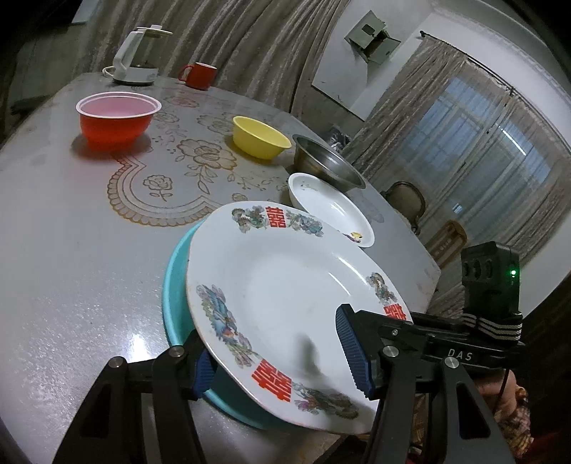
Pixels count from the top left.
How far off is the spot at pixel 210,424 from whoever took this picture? 9.5 cm
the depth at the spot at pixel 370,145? 234.6 cm
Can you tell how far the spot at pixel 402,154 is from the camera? 220.3 cm
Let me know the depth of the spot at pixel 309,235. 19.4 cm
